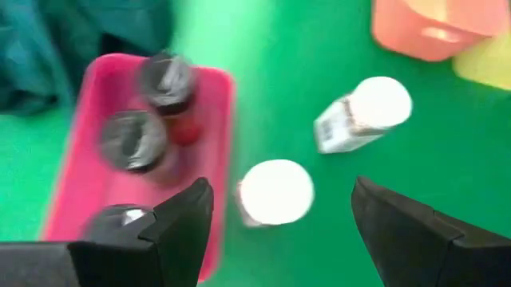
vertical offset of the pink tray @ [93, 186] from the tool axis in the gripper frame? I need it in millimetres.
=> Go 61 millimetres down.
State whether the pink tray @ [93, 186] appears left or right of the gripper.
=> Should be left.
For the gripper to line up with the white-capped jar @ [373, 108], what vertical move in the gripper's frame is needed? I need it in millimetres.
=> About 11 millimetres up.
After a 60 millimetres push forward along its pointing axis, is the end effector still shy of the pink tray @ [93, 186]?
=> Yes
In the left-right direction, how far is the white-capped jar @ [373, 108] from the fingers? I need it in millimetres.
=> Just about 86 millimetres to the right.
